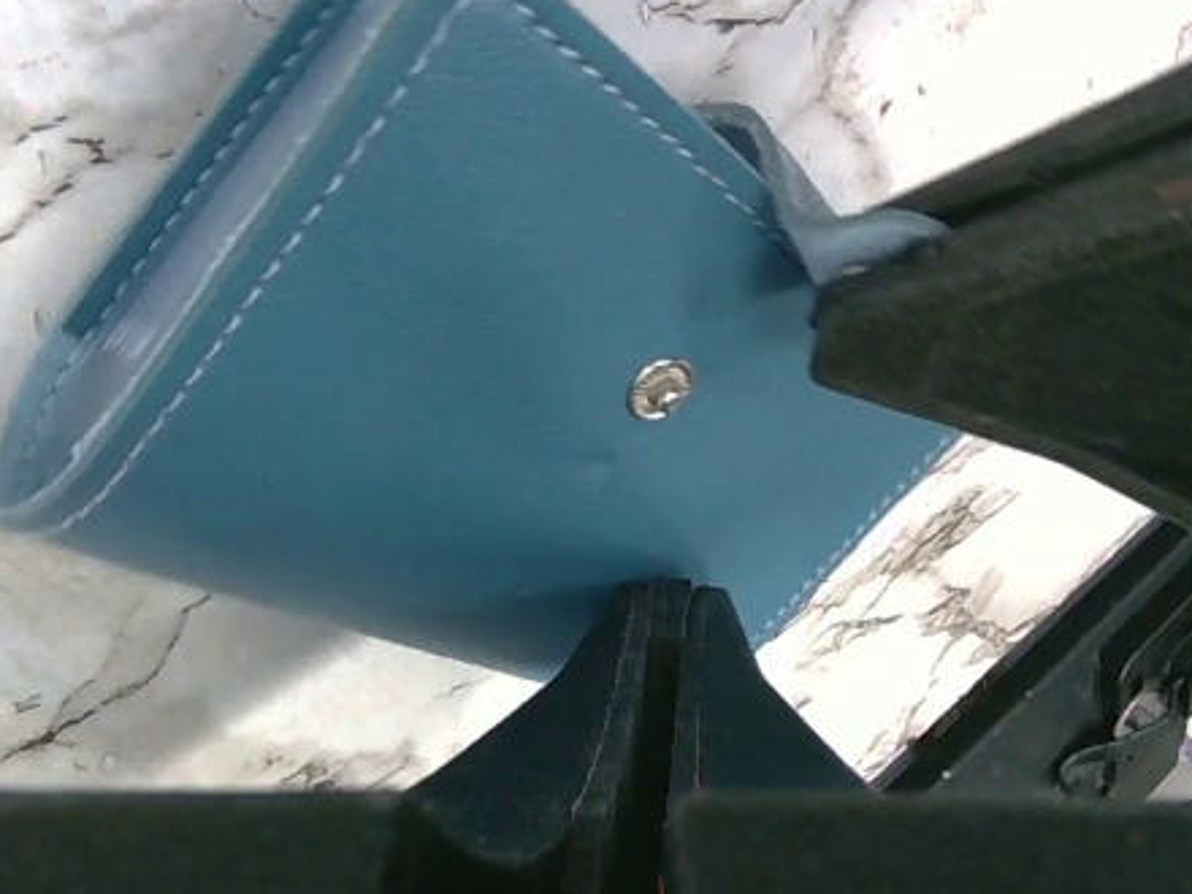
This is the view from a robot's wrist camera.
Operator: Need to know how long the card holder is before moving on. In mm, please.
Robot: My estimate is 103 millimeters.
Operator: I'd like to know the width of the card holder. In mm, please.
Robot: Approximately 67 millimeters.
